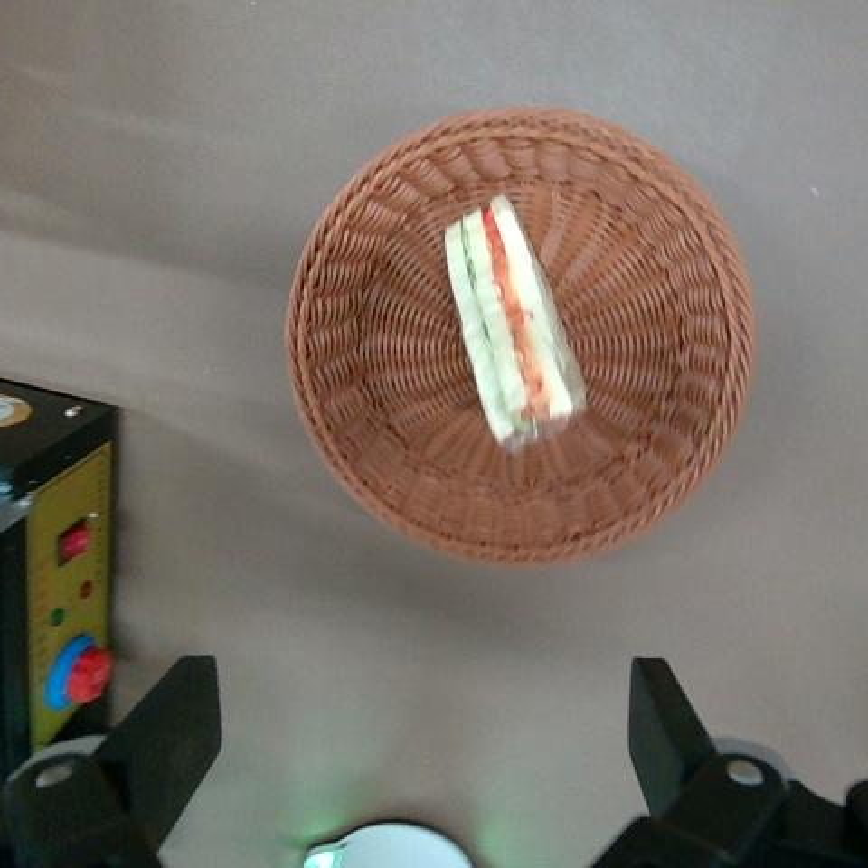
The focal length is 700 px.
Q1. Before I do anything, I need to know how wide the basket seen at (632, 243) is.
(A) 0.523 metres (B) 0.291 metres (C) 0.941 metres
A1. B

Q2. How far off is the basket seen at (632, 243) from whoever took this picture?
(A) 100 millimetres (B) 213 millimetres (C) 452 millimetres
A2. C

